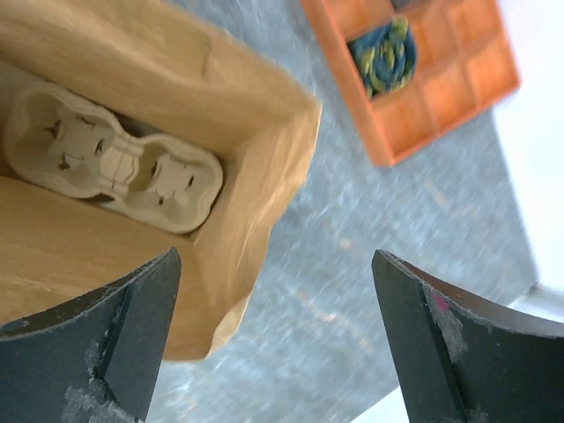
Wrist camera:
How far into the scene is the tan cup carrier at [115, 159], counting from the camera? about 14.3 in
Less than 20 in from the camera: is that where the surface at [195, 154] is? True or false? true
The surface at [124, 114] and the surface at [449, 389]: which one is nearer to the camera? the surface at [449, 389]
Estimate the camera's range to the surface at [85, 114]. about 13.6 in
Camera distance of the surface at [425, 48]? about 20.3 in
Looking at this photo, what's the depth of the surface at [125, 196]? about 15.1 in
Please tell me the depth of the surface at [253, 384] as seen from the camera. about 19.2 in
